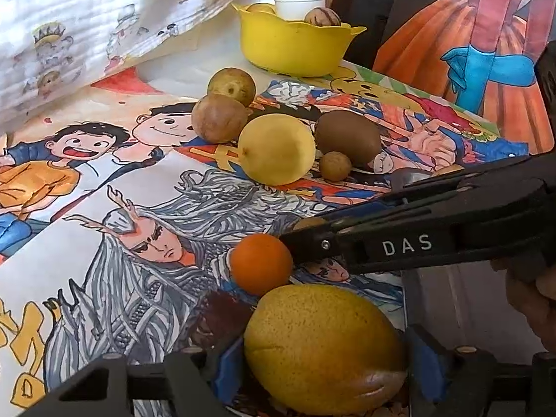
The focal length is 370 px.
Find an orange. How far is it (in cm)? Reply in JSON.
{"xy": [261, 262], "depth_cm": 18.1}
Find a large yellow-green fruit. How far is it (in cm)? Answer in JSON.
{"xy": [324, 352], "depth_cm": 12.1}
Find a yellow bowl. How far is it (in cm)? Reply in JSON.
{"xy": [299, 49], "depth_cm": 48.2}
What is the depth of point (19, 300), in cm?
12.1
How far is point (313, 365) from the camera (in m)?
0.120
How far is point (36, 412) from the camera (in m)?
0.053
